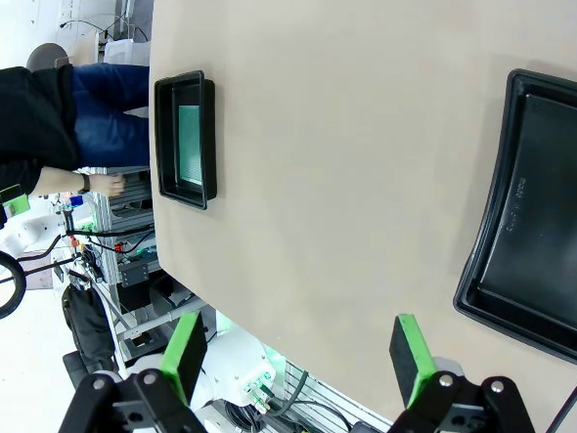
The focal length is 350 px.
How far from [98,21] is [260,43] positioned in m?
3.048

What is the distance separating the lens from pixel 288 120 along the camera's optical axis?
37.5 centimetres

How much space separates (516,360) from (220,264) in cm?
42.3

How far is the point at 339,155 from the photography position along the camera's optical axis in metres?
0.340

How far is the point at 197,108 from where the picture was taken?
48.8 centimetres

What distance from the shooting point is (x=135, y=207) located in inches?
78.92

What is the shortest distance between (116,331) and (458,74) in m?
1.963

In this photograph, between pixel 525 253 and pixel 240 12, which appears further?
pixel 240 12

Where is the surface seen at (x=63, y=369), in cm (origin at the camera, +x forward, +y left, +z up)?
(228.4, 188.1, -126.1)

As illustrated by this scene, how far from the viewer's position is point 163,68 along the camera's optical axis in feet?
1.763

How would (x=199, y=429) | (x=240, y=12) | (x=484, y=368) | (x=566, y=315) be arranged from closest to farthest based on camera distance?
(x=199, y=429) → (x=566, y=315) → (x=484, y=368) → (x=240, y=12)

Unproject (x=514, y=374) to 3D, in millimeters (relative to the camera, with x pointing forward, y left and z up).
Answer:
(249, -207, -144)

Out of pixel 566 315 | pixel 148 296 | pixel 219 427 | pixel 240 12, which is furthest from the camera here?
pixel 148 296

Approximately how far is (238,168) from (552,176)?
36.0 centimetres

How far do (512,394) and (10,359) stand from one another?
3172mm

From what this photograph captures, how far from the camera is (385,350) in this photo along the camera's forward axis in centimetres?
34.9

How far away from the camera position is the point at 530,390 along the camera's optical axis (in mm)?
238

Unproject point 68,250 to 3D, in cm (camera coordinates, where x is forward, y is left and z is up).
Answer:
(191.0, 139.1, -20.9)

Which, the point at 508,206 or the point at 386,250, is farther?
the point at 386,250

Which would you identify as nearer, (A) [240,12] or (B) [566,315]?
(B) [566,315]

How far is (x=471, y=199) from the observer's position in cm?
25.8

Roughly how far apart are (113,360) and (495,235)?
1980 millimetres

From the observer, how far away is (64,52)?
1.376m
